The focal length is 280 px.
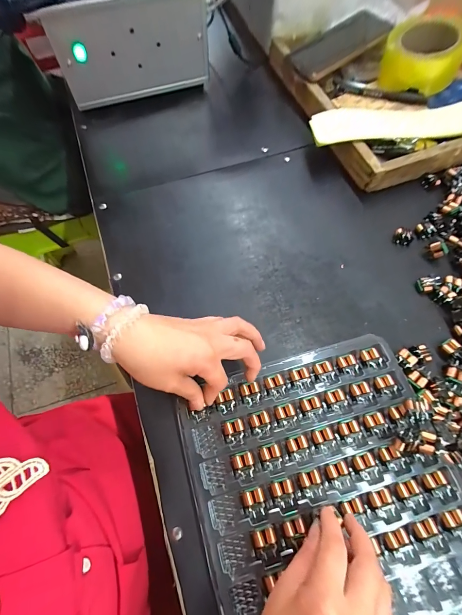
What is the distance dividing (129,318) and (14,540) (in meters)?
0.16

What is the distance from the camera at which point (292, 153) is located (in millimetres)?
483

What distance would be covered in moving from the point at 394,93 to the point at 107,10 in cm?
43.4

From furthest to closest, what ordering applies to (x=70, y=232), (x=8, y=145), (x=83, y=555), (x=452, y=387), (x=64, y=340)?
(x=64, y=340), (x=70, y=232), (x=8, y=145), (x=452, y=387), (x=83, y=555)

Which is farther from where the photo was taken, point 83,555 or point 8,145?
point 8,145

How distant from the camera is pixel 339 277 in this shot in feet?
1.22

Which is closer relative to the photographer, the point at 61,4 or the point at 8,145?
the point at 61,4

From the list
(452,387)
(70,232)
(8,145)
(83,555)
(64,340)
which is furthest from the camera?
(64,340)

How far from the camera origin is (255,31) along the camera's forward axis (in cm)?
65.6

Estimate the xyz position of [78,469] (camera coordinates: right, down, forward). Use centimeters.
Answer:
(-16.2, 17.4, 27.3)

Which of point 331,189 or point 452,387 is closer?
point 452,387

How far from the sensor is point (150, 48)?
18.43 inches

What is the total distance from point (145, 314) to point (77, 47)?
44.1cm

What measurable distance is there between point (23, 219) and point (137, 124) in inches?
15.51

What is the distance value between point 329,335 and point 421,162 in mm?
292

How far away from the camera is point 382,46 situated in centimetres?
52.1

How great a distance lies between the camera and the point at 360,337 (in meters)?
0.33

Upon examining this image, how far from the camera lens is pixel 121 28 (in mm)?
432

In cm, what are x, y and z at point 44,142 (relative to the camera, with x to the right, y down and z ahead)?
(-37.1, -32.0, 57.9)

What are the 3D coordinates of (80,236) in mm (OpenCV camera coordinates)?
(-408, -183, 763)

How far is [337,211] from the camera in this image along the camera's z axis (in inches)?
17.02

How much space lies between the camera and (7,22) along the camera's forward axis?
371 mm

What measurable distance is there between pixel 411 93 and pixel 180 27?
365mm
